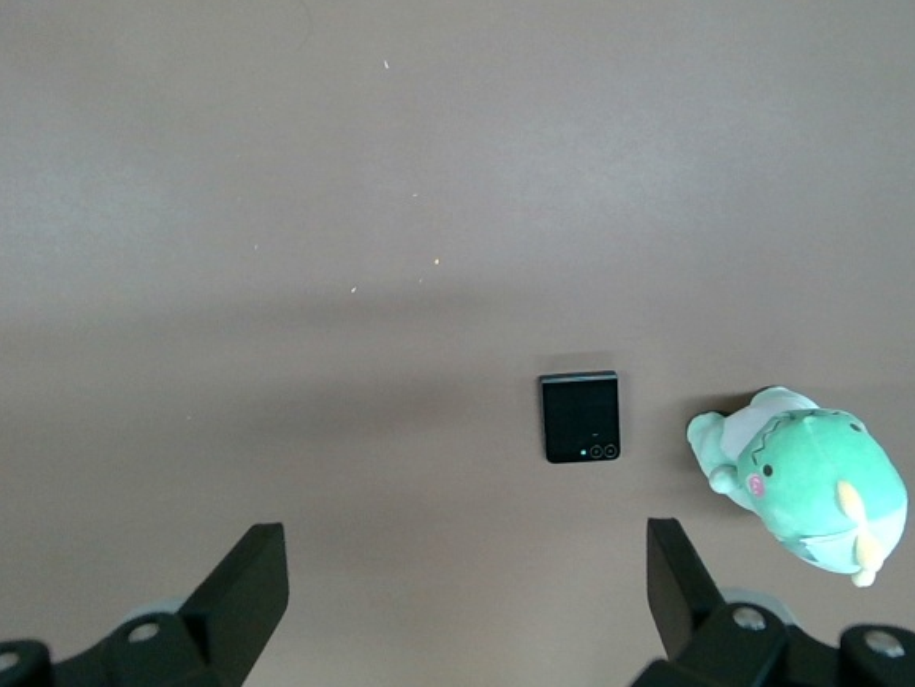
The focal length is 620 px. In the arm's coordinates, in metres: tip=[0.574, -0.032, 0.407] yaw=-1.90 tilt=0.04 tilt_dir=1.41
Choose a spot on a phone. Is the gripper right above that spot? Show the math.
Phone: at (578, 401)
Going straight down, the gripper lands at: (507, 320)
Gap right in the picture ≈ 0.065 m
Gap up in the picture ≈ -0.076 m
Picture right, in the arm's axes = (cos(yaw), sin(yaw)) = (cos(-1.90), sin(-1.90)) = (-0.323, -0.946)
Picture up, in the arm's axes = (-sin(yaw), cos(yaw)) = (0.946, -0.323)
Move = gap right · picture right + gap up · picture up = 0.065 · (-0.323, -0.946) + (-0.076) · (0.946, -0.323) = (-0.093, -0.037) m
Target = tip + move = (0.574, -0.032) + (-0.093, -0.037) = (0.481, -0.069) m
Length of the move = √((-0.093)² + (-0.037)²) = 0.100 m
Lined up (within 0.02 m)? 0.100 ≥ 0.02, so no
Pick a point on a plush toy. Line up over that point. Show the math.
Plush toy: at (800, 464)
Going straight down, the gripper lands at: (507, 320)
Gap right in the picture ≈ 0.200 m
Gap up in the picture ≈ -0.079 m
Picture right, in the arm's axes = (cos(yaw), sin(yaw)) = (cos(-1.90), sin(-1.90)) = (-0.323, -0.946)
Picture up, in the arm's axes = (-sin(yaw), cos(yaw)) = (0.946, -0.323)
Move = gap right · picture right + gap up · picture up = 0.200 · (-0.323, -0.946) + (-0.079) · (0.946, -0.323) = (-0.139, -0.164) m
Target = tip + move = (0.574, -0.032) + (-0.139, -0.164) = (0.435, -0.196) m
Length of the move = √((-0.139)² + (-0.164)²) = 0.215 m
Lined up already (within 0.02 m)? 0.215 ≥ 0.02, so no
